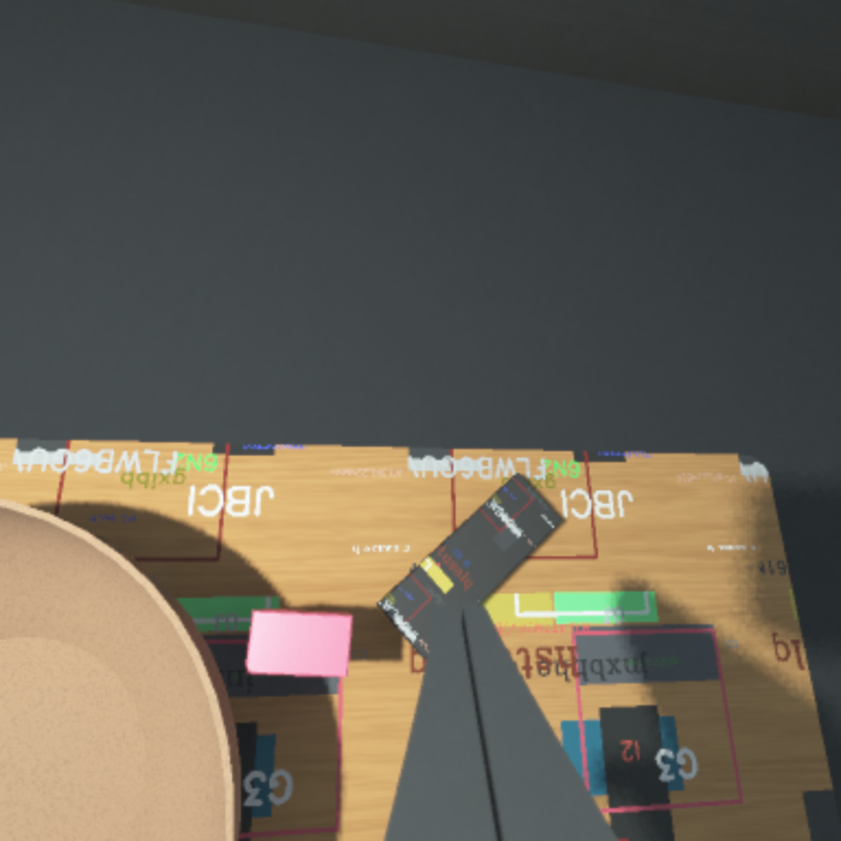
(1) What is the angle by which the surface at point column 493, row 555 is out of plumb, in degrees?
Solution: 90
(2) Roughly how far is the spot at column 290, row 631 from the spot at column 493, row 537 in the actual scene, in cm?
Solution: 13
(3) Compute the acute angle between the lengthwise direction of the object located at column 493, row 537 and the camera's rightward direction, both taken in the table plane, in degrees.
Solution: 42
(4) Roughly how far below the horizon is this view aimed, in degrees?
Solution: 71
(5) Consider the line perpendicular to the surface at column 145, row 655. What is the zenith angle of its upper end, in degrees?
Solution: 40
